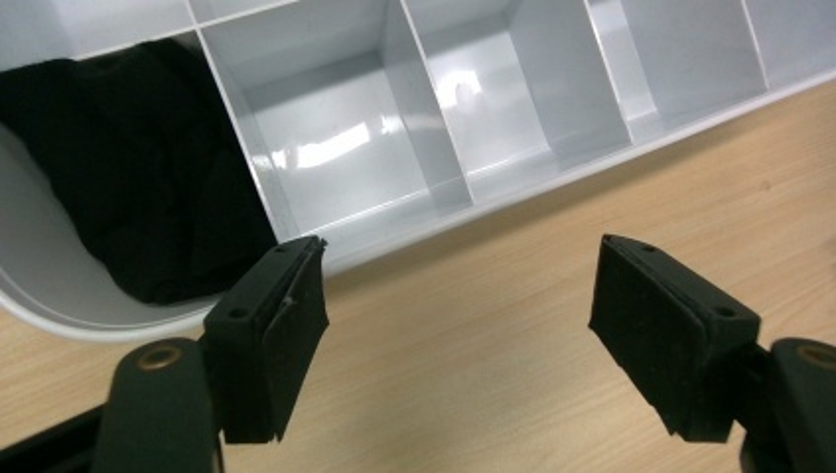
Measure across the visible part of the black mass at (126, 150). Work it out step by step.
Physical span ≈ 6.7 cm
Edge pixels: (91, 60), (184, 299)
Span in pixels = √((184 − 91)² + (299 − 60)²) = 256 px
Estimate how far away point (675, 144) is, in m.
0.22
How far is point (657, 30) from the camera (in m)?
0.19
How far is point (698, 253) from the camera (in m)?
0.22
